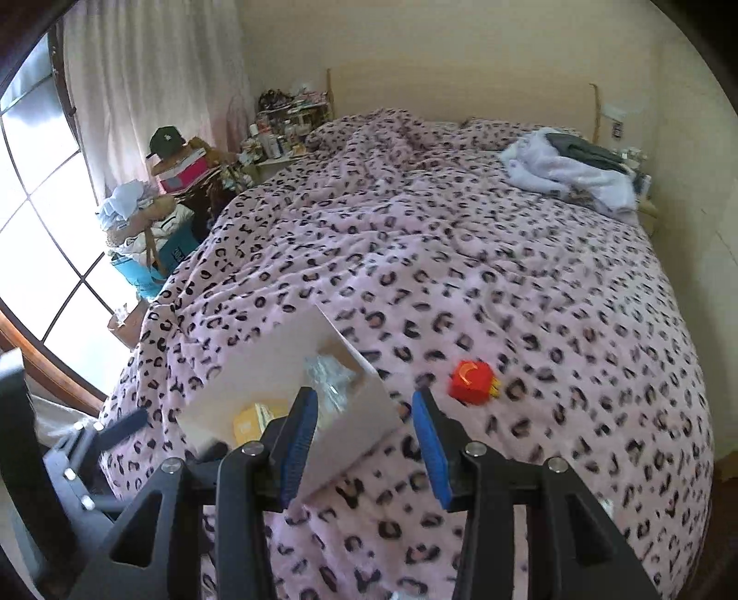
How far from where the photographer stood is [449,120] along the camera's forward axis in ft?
4.081

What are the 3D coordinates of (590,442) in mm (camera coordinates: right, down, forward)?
(344, 187, 297)

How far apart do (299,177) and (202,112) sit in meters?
0.987

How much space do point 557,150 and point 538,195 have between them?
19.1 centimetres

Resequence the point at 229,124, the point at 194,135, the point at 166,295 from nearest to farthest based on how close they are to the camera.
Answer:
the point at 166,295, the point at 194,135, the point at 229,124

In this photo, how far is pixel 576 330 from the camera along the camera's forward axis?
41.9cm

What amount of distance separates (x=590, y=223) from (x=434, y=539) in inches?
35.64

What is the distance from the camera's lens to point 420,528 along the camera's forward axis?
0.978 feet

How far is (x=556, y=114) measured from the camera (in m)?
0.963

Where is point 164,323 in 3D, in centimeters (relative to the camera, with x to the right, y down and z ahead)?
(-49.8, 1.1, 58.7)

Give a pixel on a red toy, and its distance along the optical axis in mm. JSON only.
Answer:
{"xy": [472, 381], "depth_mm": 373}

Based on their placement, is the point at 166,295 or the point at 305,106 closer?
the point at 166,295

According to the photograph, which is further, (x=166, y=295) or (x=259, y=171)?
(x=259, y=171)

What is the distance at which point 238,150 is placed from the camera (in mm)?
1488

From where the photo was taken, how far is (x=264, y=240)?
774 mm

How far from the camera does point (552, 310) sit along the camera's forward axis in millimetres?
459

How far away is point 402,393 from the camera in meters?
0.410

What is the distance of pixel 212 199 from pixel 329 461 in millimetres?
1427
